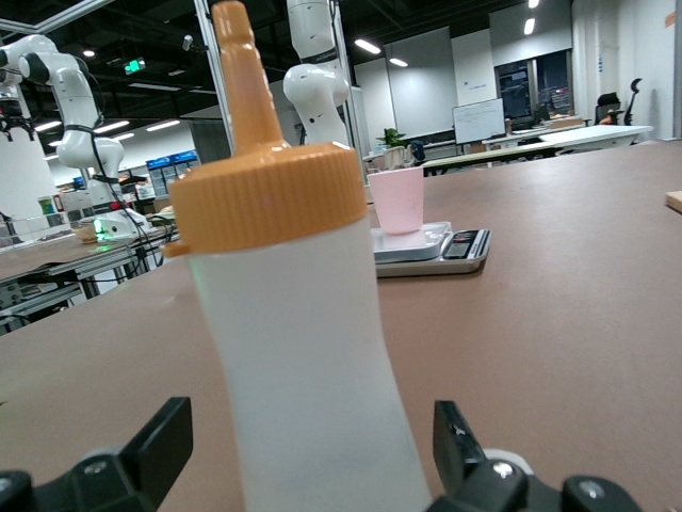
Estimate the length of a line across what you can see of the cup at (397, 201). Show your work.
True size ≈ 6.3 cm
Opposite edges: (375, 204), (422, 198)
Size in pixels = √((422 - 375)² + (204 - 198)²) = 47 px
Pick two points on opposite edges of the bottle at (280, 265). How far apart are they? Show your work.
True size ≈ 4.1 cm
Opposite edges: (195, 284), (370, 246)
Size in pixels = √((370 - 195)² + (284 - 246)²) = 179 px
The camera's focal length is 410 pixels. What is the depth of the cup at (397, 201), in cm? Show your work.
Depth = focal length · true size / size in pixels = 410 · 6.3 / 47 = 55.0 cm
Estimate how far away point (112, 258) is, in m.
1.422
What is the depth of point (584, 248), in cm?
48.1
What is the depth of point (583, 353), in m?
0.273
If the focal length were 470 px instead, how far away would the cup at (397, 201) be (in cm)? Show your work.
Depth = focal length · true size / size in pixels = 470 · 6.3 / 47 = 63.0 cm
